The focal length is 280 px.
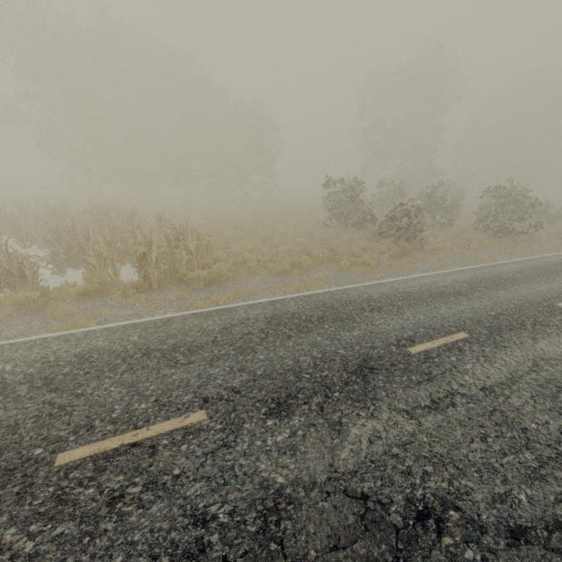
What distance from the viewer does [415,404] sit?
4.38m

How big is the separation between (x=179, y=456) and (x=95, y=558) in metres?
1.07

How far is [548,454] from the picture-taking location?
3693mm

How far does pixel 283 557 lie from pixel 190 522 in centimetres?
97

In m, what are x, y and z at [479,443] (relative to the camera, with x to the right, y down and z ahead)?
(2.68, 2.19, 3.80)

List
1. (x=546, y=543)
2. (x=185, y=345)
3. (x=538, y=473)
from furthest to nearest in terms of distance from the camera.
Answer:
(x=185, y=345)
(x=538, y=473)
(x=546, y=543)

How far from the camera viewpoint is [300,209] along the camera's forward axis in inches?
1107

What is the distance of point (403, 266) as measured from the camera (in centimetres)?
1204

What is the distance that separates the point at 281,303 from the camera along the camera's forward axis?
310 inches

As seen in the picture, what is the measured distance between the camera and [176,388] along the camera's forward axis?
4.54 metres

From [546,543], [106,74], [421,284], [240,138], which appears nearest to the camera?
[546,543]

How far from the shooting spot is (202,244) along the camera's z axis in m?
10.5

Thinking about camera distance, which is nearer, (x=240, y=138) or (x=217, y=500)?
(x=217, y=500)

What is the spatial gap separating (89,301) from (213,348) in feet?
16.0

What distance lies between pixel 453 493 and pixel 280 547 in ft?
6.69

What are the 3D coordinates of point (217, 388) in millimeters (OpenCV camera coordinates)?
(-1035, 1748, 4566)

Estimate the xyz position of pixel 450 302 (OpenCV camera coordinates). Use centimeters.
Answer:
(488, 62, 806)

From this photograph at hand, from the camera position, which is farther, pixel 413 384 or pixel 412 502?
pixel 413 384

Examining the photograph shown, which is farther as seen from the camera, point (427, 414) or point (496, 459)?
point (427, 414)

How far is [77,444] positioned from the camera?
3.56m

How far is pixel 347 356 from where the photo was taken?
17.9ft
